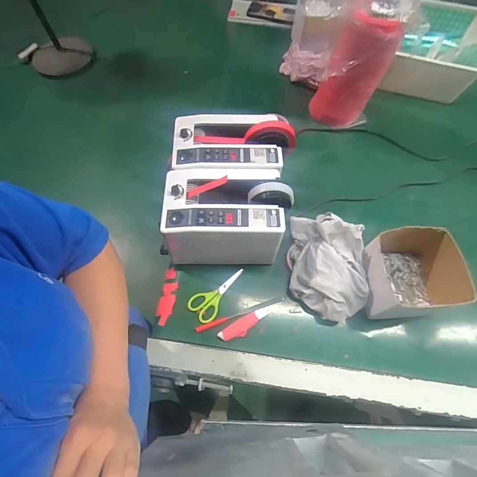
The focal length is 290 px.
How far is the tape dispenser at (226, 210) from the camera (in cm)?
55.8
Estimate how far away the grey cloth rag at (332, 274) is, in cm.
55.6
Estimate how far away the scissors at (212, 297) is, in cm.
57.1
